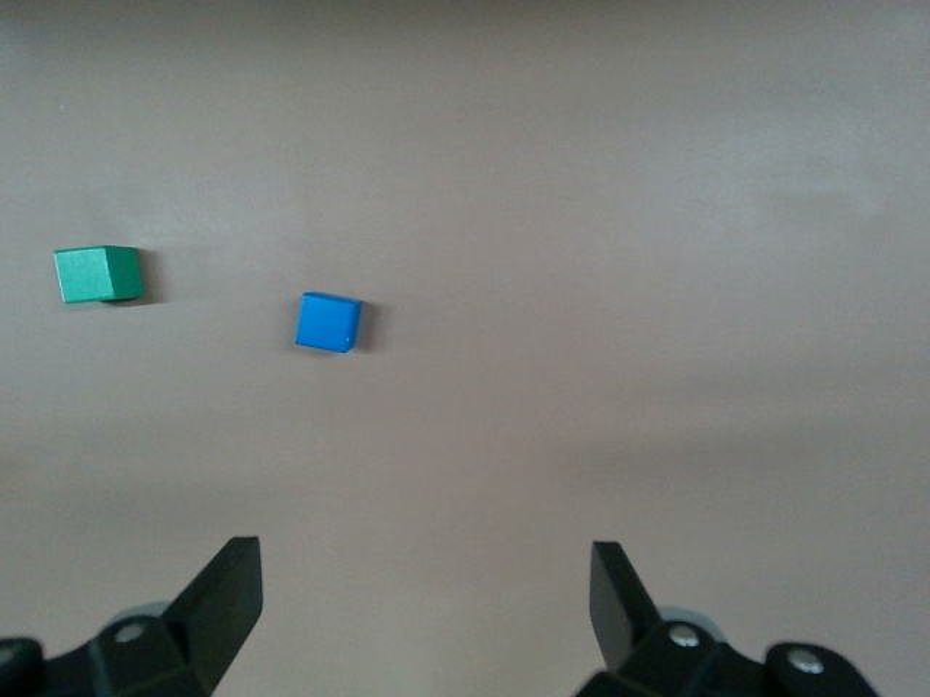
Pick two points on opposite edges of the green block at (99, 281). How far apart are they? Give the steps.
Real span: about 4.8 cm
Edge pixels: (96, 248), (101, 300)
Span in the image = sqrt((101 - 96)^2 + (300 - 248)^2) = 52 px
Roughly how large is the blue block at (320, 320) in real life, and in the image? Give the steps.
Real span: about 5.3 cm
Edge pixels: (300, 317), (357, 327)
Span in the image = sqrt((357 - 300)^2 + (327 - 317)^2) = 58 px
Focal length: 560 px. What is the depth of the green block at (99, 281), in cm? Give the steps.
Distance from the camera = focal length * real span / span in the image = 560 * 4.8 / 52 = 51.7 cm
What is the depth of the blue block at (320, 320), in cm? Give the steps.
Distance from the camera = focal length * real span / span in the image = 560 * 5.3 / 58 = 51.2 cm
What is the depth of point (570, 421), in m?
0.587
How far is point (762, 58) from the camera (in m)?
0.541
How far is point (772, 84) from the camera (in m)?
0.544
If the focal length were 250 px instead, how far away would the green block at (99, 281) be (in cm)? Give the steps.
Distance from the camera = focal length * real span / span in the image = 250 * 4.8 / 52 = 23.1 cm
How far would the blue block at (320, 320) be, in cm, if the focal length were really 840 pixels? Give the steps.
Distance from the camera = focal length * real span / span in the image = 840 * 5.3 / 58 = 76.8 cm
